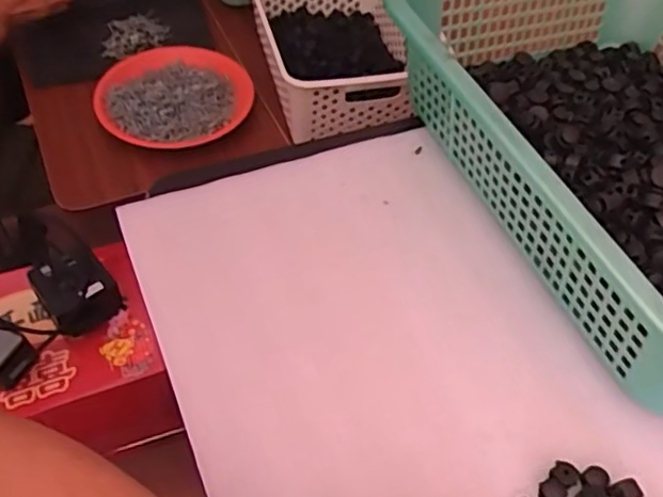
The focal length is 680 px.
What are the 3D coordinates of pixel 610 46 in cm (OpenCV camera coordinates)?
(25.4, -18.4, 62.5)

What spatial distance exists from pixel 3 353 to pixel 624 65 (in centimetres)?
67.0

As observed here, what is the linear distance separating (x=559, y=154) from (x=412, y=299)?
0.548 feet

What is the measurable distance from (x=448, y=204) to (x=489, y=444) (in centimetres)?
17.9

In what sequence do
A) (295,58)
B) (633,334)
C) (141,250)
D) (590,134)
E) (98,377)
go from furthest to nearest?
(295,58), (98,377), (590,134), (141,250), (633,334)

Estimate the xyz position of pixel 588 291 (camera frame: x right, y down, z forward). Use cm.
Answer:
(14.7, 2.5, 39.2)

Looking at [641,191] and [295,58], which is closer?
[641,191]

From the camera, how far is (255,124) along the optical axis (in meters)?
0.843

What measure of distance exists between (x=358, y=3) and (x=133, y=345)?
61.7 cm

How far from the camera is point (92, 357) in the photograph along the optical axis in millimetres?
759

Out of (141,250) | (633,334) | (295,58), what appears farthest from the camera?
(295,58)

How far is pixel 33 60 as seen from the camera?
3.272 feet

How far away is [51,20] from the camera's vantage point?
954mm

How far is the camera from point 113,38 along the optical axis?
98.2 centimetres

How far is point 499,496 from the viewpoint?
14.43 inches

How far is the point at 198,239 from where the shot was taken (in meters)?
0.470

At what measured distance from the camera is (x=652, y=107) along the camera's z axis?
56.0 centimetres

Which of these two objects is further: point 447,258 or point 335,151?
point 335,151

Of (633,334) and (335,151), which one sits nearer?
(633,334)

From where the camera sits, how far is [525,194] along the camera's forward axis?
16.71 inches

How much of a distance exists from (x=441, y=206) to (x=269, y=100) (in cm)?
54.1

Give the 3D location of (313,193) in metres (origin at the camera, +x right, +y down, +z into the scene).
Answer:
(-0.014, -0.041, 0.504)

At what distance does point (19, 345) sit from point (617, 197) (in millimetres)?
602
